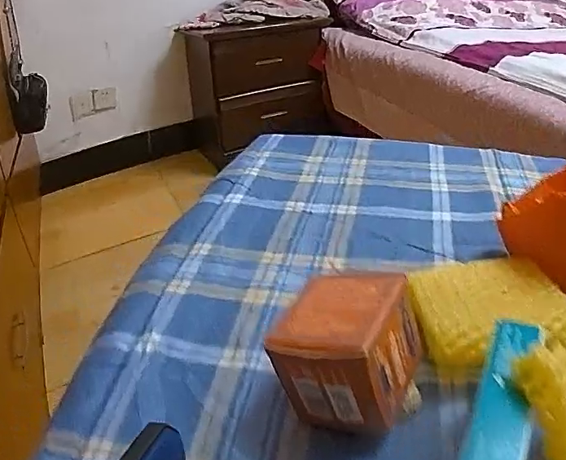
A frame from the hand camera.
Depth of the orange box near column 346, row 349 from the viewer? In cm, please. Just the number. 17.0
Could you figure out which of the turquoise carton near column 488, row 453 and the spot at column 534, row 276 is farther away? spot at column 534, row 276
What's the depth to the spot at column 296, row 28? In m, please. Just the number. 1.628
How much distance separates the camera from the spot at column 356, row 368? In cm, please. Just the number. 16.9
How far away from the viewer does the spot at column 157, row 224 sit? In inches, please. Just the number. 60.4
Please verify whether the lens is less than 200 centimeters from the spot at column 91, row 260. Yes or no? Yes.
